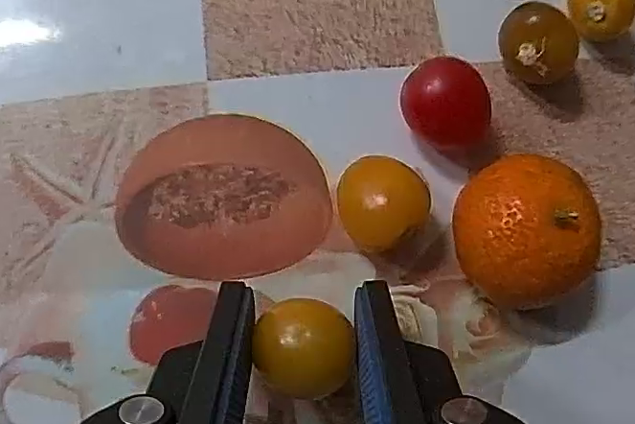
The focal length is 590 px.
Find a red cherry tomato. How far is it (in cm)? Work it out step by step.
Pixel: (444, 100)
Endpoints: (445, 57), (445, 149)
Size in pixels = 149 − 57 = 92 px
Real size ≈ 2.2 cm
Distance = focal length × real size ÷ size in pixels = 590 × 2.2 ÷ 92 = 14.1 cm
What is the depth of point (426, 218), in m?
0.135
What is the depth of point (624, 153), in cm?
15.8
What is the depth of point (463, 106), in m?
0.138
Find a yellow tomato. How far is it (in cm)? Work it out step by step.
Pixel: (381, 195)
Endpoints: (343, 227), (416, 172)
Size in pixels = √((416 − 343)² + (227 − 172)²) = 91 px
Real size ≈ 2.1 cm
Distance = focal length × real size ÷ size in pixels = 590 × 2.1 ÷ 91 = 13.6 cm
